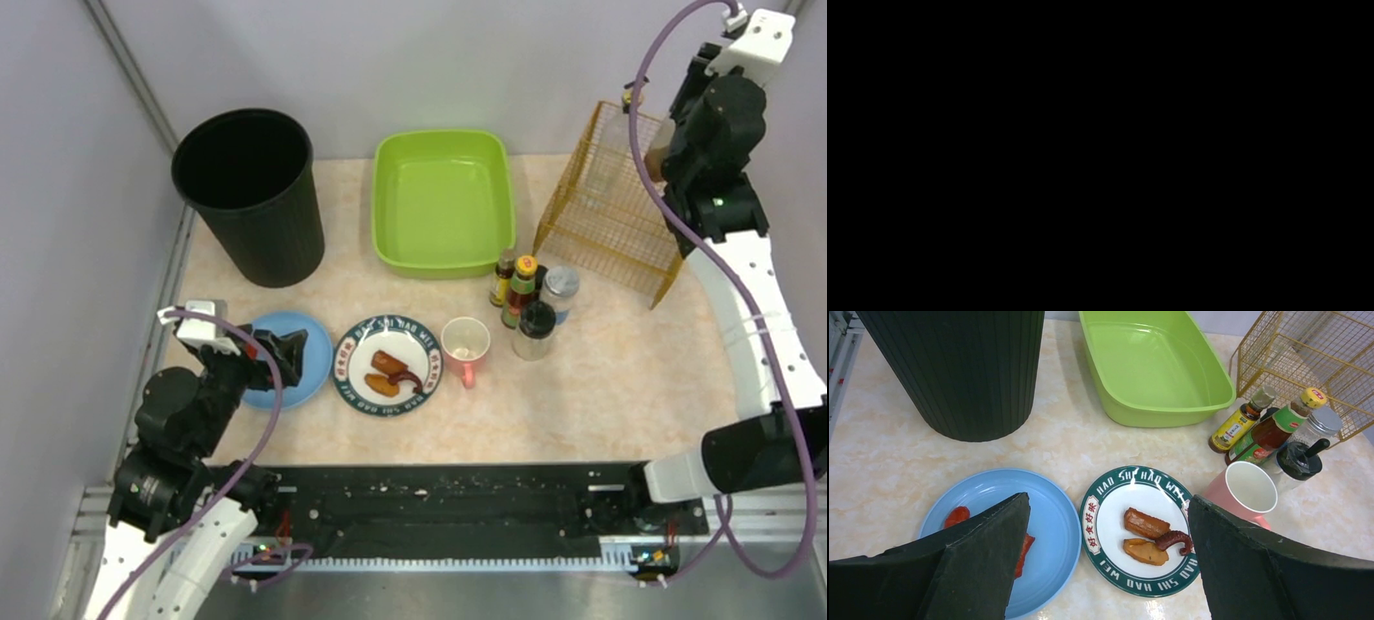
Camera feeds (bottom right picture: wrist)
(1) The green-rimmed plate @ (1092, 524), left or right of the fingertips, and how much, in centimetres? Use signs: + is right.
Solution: -2.0
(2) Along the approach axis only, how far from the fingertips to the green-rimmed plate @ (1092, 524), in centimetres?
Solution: 11.4
